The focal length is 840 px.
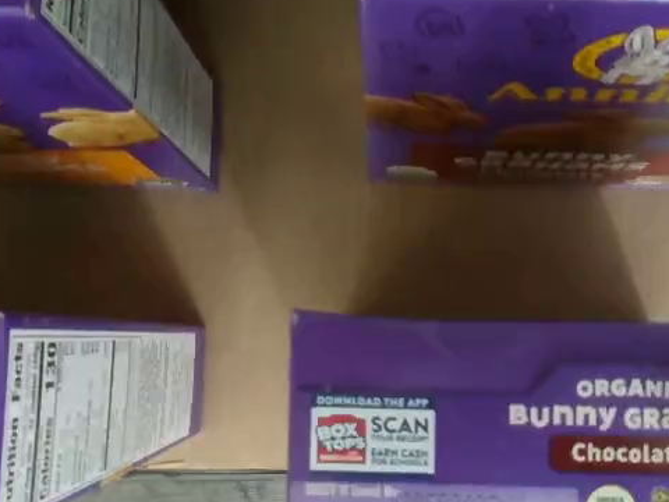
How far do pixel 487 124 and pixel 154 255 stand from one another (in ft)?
0.568

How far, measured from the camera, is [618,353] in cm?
16.4

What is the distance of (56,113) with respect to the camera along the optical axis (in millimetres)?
255

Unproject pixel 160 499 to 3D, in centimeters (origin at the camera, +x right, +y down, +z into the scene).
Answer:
(-8.9, 12.7, 43.5)

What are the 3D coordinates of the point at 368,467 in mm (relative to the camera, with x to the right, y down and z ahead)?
(7, 43, 165)

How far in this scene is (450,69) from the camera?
220 millimetres

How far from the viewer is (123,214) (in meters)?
0.376

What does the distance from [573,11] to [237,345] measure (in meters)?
0.228

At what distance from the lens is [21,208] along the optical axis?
0.379 m

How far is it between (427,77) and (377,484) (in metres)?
0.113

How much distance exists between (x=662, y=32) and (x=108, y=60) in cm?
14.2

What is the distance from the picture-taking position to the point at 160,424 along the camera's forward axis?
11.87 inches

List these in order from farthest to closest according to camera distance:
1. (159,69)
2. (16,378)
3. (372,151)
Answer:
(372,151) → (159,69) → (16,378)

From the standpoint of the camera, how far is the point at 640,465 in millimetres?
162

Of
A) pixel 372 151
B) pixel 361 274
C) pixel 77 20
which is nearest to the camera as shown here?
pixel 77 20

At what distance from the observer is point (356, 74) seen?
14.78 inches

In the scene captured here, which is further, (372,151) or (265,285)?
(265,285)

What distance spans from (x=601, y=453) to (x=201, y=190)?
0.803 feet

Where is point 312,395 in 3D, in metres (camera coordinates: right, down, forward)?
(-0.004, 0.029, 0.168)

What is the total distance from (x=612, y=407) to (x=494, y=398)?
2.3 cm

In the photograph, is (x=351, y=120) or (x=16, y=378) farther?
(x=351, y=120)

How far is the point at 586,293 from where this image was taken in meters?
0.362

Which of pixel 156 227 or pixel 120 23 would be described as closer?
pixel 120 23
